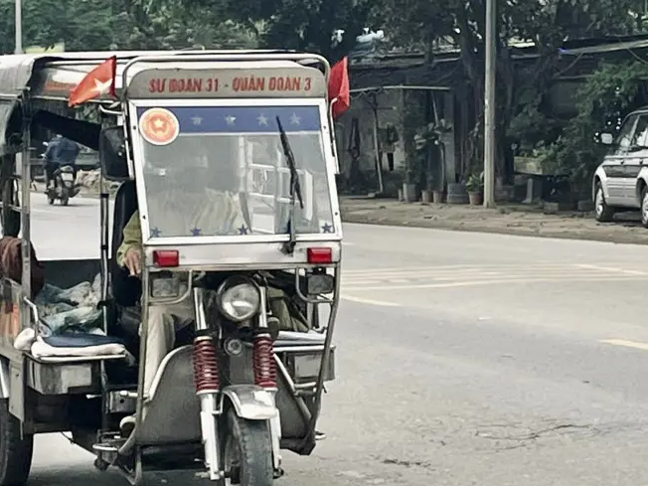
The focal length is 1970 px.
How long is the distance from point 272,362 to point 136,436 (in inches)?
24.3

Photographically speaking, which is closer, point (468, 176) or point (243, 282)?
point (243, 282)

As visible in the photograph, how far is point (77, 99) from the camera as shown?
771cm

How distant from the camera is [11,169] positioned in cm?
903

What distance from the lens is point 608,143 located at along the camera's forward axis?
3189cm

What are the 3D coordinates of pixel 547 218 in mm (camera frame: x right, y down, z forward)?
(3718, -414, 32829)

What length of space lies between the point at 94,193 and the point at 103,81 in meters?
1.17

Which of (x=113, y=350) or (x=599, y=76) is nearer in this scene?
(x=113, y=350)

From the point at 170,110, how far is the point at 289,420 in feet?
4.51

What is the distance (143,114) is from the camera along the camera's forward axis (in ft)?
25.4

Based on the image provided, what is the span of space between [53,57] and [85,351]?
50.9 inches

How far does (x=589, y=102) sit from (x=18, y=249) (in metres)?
25.9

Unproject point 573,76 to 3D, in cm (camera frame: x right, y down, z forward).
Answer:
(490, -327, 3861)

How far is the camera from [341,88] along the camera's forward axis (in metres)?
7.93

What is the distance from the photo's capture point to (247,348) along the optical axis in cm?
780

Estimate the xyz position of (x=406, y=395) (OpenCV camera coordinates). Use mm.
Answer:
(493, 903, 11710)

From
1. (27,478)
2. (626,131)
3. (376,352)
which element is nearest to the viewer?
(27,478)

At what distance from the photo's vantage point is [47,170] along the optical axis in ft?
30.4

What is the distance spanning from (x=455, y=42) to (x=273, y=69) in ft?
106

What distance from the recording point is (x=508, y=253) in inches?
919

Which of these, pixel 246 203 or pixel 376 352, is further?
pixel 376 352

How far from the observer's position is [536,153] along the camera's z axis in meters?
36.2

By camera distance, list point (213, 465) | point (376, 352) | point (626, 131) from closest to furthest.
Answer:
1. point (213, 465)
2. point (376, 352)
3. point (626, 131)
